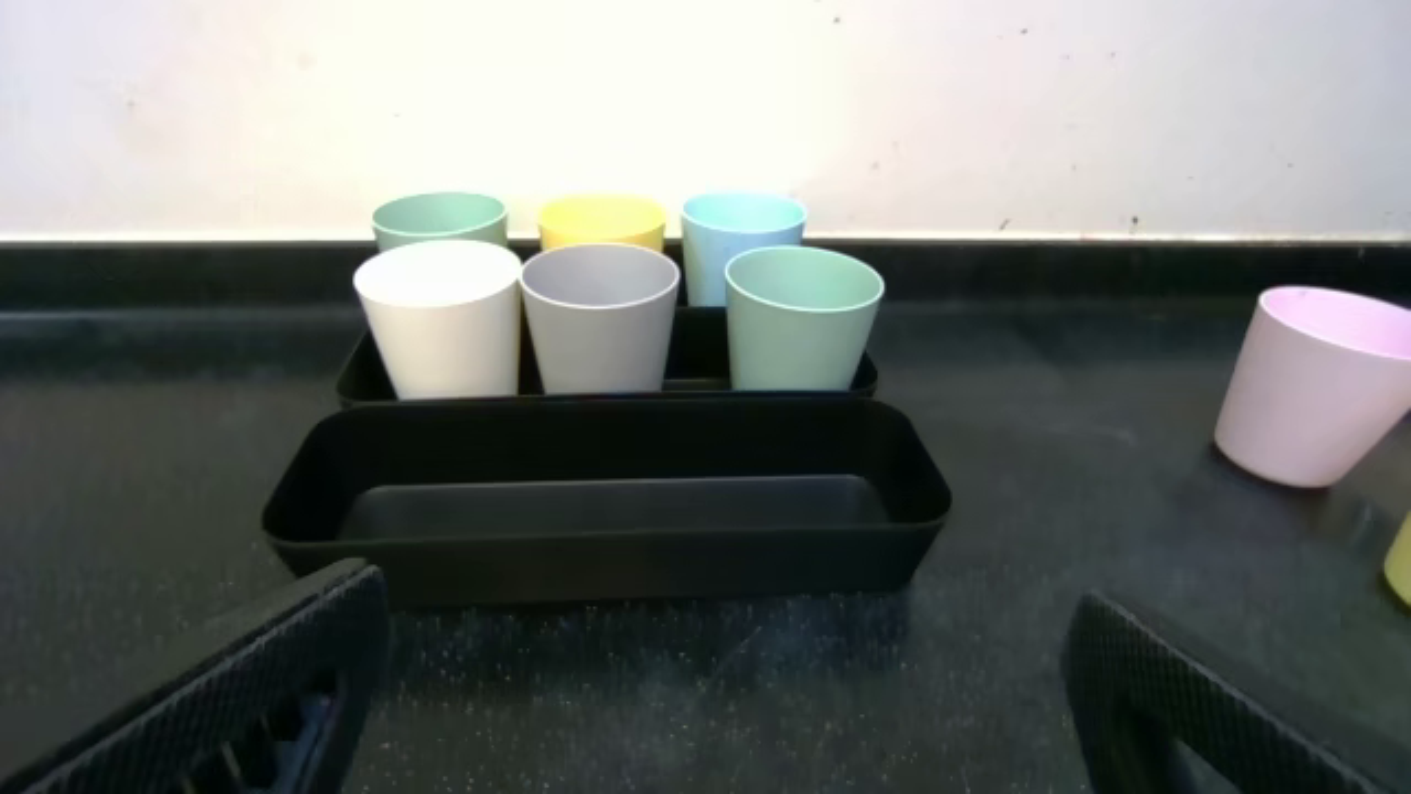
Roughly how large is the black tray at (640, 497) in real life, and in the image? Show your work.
True size ~ 25.8 cm
Edges: (264, 510), (947, 486)
Size in the image = sqrt((947 - 264)**2 + (510 - 486)**2) = 683 px
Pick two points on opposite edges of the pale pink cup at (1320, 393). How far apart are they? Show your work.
True size ~ 10.1 cm
Edges: (1292, 484), (1351, 295)
Size in the image = sqrt((1351 - 1292)**2 + (484 - 295)**2) = 198 px
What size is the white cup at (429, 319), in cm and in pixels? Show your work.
True size ~ 6.6 cm
Edges: (369, 319), (519, 319)
Size in the image = 519 - 369 = 150 px
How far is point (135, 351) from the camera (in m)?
0.438
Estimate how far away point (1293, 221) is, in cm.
53.2
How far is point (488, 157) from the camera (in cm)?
44.0
